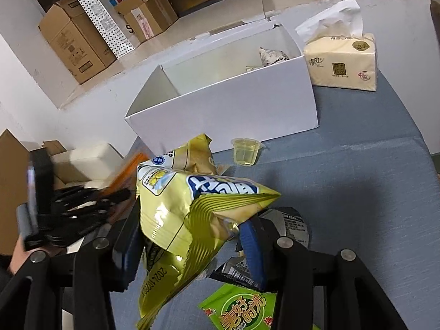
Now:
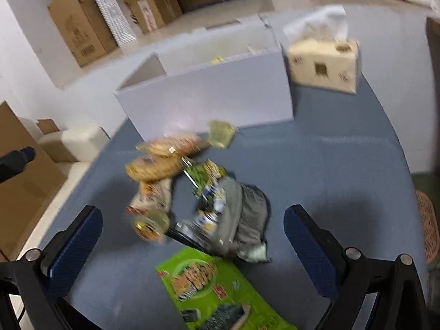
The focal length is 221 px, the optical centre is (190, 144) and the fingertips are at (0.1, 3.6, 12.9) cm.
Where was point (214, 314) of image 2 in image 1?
out of view
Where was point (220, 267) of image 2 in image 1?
[268, 299]
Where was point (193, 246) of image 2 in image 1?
[236, 284]
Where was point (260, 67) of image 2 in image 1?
[283, 77]
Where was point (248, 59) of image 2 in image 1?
[268, 69]
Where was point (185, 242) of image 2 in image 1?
[229, 281]
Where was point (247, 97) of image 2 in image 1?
[270, 110]
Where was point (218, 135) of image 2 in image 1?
[244, 154]
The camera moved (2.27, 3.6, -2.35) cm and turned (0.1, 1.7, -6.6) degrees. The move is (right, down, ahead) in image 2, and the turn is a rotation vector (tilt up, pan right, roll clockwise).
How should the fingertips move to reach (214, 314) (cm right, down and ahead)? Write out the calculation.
Match in image 1: out of view, so can't triangulate
Estimated depth ≈ 14.8 cm
Right of the camera ≈ 2.1 cm
Down from the camera ≈ 14.7 cm
Offset = (right, down, depth) - fingertips = (2.1, 14.7, 14.8) - (0.1, 3.6, 12.9) = (2.0, 11.1, 1.9) cm
Between the fingers? no
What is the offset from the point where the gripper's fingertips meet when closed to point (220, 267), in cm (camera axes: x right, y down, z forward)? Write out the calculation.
Match in image 1: (268, 299)
Lens distortion: too large to triangulate
Estimated depth ≈ 18.7 cm
Right of the camera ≈ 2.9 cm
Down from the camera ≈ 11.9 cm
Offset = (right, down, depth) - fingertips = (2.9, 11.9, 18.7) - (0.1, 3.6, 12.9) = (2.8, 8.3, 5.8) cm
Between the fingers? no
